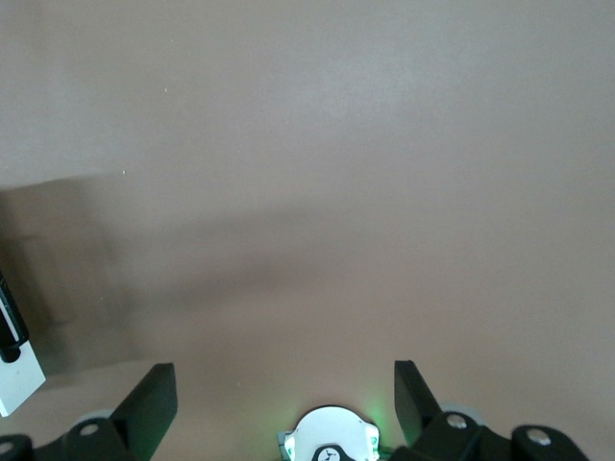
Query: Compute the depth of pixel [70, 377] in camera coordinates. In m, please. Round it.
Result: 0.72
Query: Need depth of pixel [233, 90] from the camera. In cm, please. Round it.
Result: 59
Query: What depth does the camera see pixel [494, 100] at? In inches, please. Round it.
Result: 23
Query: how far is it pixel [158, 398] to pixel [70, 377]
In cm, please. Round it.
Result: 75
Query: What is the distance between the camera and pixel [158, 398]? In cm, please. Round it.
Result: 13
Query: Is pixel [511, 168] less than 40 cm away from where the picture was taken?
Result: Nope
